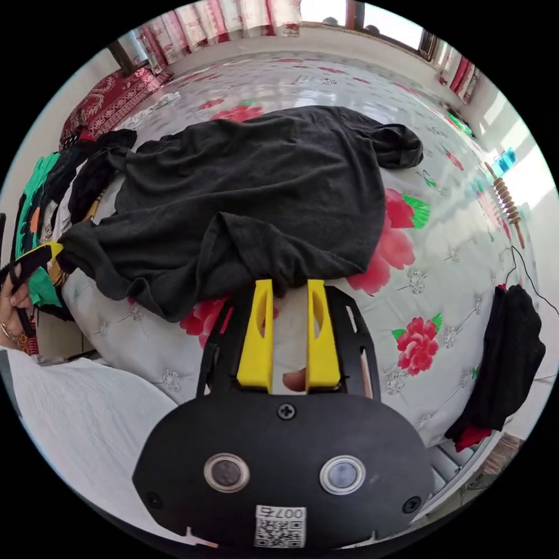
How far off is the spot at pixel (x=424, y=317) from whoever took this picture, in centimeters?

Its depth is about 17.2 centimeters.

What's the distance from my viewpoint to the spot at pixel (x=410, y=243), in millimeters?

Approximately 188 millimeters.

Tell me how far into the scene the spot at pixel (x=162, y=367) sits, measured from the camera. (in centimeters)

I'd estimate 18.1 centimeters.

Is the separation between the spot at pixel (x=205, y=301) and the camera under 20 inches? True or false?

true

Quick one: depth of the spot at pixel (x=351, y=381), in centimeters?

5.6 centimeters or so.

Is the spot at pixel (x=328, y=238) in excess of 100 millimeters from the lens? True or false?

true

